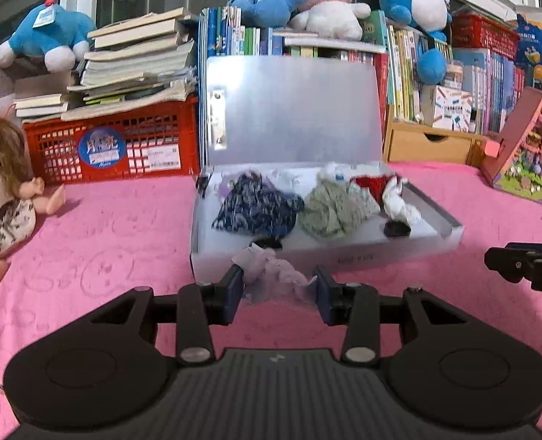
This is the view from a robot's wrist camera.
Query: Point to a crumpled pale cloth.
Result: (270,272)
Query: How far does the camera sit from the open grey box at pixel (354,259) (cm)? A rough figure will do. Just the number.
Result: 25
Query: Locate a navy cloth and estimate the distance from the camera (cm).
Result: (256,207), 30 centimetres
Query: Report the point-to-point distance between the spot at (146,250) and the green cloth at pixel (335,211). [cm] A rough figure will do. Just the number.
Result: 21
